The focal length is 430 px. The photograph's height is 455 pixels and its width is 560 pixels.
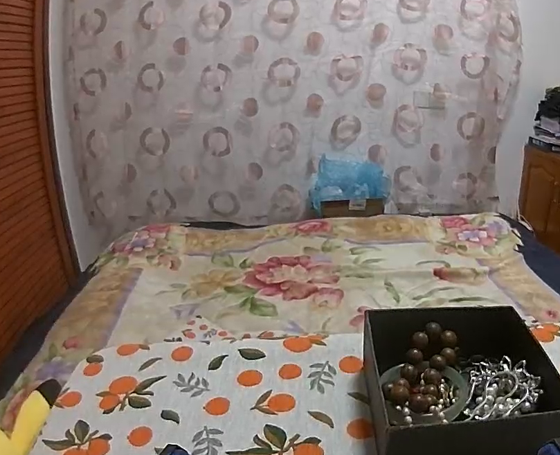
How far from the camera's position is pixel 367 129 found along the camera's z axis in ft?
6.861

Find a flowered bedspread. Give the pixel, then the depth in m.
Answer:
[311, 270], 1.194 m

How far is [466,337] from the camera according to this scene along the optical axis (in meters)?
0.318

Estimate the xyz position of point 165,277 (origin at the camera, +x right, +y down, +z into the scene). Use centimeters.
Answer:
(-33.2, 13.1, 119.8)

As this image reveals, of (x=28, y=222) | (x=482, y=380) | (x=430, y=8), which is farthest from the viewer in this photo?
(x=430, y=8)

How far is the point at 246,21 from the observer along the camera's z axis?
6.261ft

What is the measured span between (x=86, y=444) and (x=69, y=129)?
2.129 m

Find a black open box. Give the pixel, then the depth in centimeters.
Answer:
[476, 452], 21.2 centimeters

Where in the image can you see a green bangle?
(455, 405)

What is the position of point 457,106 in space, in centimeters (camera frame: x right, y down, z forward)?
(85.7, -65.6, 198.9)

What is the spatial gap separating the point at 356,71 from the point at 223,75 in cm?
64.0

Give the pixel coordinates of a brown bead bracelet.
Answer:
[428, 364]

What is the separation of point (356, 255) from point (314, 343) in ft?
3.010

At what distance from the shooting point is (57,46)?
1874mm

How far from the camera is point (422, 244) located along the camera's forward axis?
4.330 ft

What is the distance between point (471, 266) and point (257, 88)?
53.36 inches

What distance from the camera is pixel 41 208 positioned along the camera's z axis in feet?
3.632

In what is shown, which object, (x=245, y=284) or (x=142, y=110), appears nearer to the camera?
(x=245, y=284)

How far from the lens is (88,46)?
190.7 cm

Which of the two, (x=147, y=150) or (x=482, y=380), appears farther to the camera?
(x=147, y=150)

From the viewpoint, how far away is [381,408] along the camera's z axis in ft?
0.741
